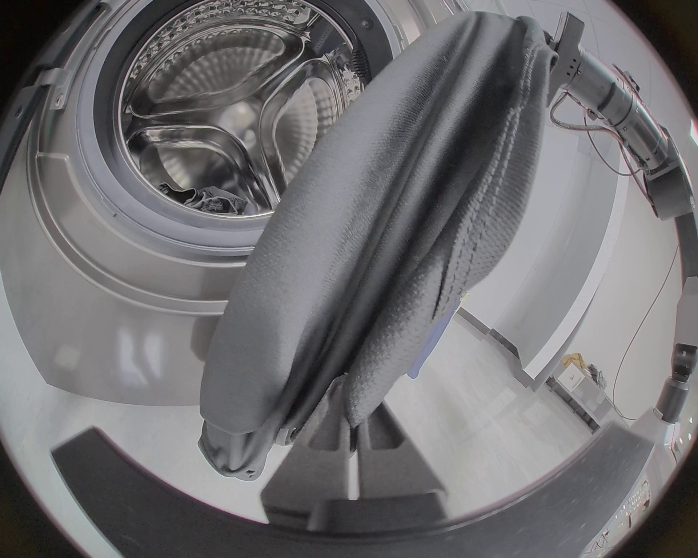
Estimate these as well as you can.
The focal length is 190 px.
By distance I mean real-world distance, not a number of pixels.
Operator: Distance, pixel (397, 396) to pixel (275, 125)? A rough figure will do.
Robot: 77 cm
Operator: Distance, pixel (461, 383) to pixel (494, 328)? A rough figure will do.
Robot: 179 cm
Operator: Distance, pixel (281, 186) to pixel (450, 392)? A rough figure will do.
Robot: 91 cm
